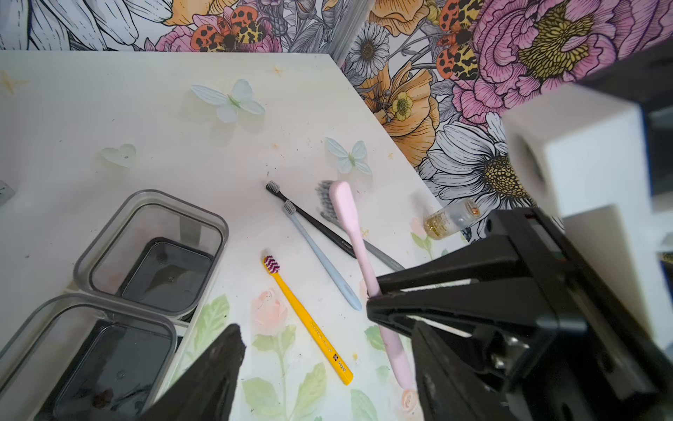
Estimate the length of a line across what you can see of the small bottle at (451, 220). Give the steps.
Physical size ~ 4.9 cm
Endpoints: (445, 207), (457, 231)
Apparent size = sqrt((457 - 445)**2 + (231 - 207)**2) = 27 px
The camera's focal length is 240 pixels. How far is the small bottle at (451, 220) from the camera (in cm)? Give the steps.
Distance from the camera = focal length * physical size / apparent size = 240 * 4.9 / 27 = 43.6 cm
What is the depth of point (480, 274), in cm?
12.4
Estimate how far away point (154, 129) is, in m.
0.33
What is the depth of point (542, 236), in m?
0.12
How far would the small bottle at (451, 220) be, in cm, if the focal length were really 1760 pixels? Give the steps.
Distance from the camera = focal length * physical size / apparent size = 1760 * 4.9 / 27 = 319.4 cm
